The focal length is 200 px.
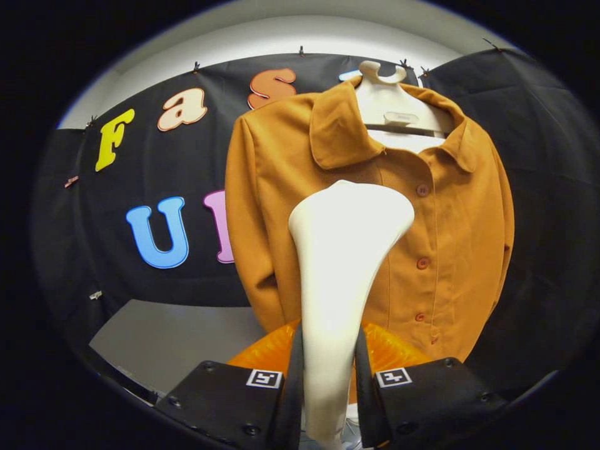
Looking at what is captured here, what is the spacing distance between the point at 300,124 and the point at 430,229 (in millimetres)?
213

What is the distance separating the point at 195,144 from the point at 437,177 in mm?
798

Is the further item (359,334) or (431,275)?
(431,275)

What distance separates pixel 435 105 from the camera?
20.8 centimetres

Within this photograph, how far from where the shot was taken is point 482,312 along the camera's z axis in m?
0.22

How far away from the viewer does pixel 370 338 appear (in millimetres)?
98

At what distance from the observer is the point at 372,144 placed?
186 millimetres

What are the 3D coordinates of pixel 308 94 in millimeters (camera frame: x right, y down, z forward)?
(3, -198, 220)

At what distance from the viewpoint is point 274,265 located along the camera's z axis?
0.23m

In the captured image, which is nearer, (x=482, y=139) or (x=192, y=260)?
(x=482, y=139)

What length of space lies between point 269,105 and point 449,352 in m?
0.52

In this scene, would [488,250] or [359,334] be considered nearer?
[359,334]

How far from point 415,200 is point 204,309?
18.69 inches

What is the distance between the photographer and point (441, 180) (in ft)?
0.67

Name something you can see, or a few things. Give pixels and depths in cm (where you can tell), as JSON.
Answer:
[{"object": "white hanger", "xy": [382, 102]}, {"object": "grey tabletop", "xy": [176, 343], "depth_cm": 27.9}, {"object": "mustard-orange buttoned jacket", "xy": [450, 237], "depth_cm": 21.2}, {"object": "white garment steamer", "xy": [344, 250]}]

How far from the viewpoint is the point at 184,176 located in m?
0.69

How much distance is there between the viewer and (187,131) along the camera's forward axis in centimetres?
64.9

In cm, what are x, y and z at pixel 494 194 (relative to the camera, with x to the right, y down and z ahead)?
(29.1, -6.0, 20.4)
